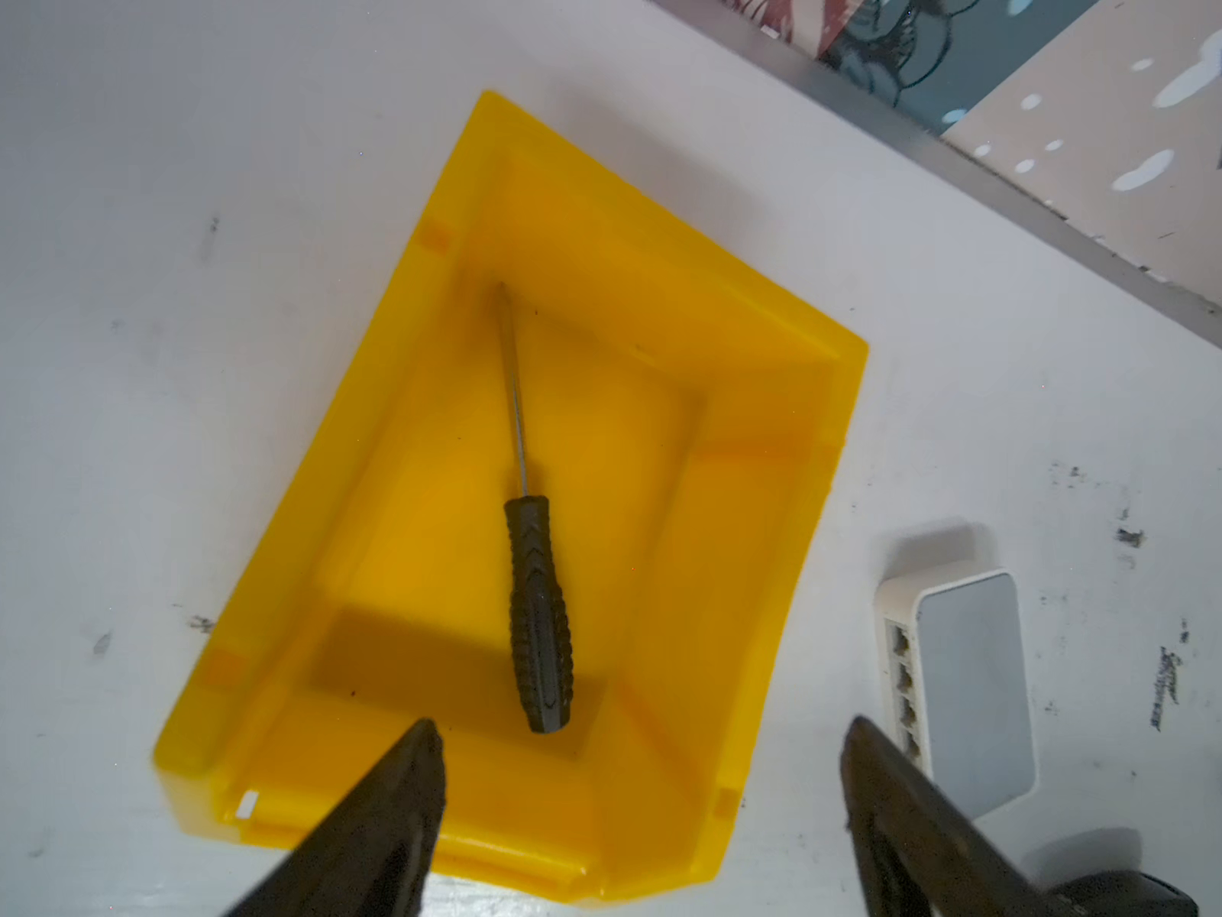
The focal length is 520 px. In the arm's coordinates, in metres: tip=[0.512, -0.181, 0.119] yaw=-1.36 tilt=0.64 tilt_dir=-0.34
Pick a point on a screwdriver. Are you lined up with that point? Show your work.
Screwdriver: pixel (539, 612)
Going straight down, the gripper lands at: (542, 629)
Offset right in the image ≈ -0.001 m
Offset up in the image ≈ 0.005 m
Image right, in the arm's axes = (cos(yaw), sin(yaw)) = (cos(-1.36), sin(-1.36)) = (0.209, -0.978)
Image up, in the arm's axes = (-sin(yaw), cos(yaw)) = (0.978, 0.209)
Move = offset right * image right + offset up * image up = -0.001 * (0.209, -0.978) + 0.005 * (0.978, 0.209) = (0.005, 0.002) m
Target = tip + move = (0.512, -0.181) + (0.005, 0.002) = (0.517, -0.179) m
Distance to move = sqrt(0.005^2 + 0.002^2) = 0.005 m
Lined up (within 0.02 m)? 0.005 < 0.02, so yes
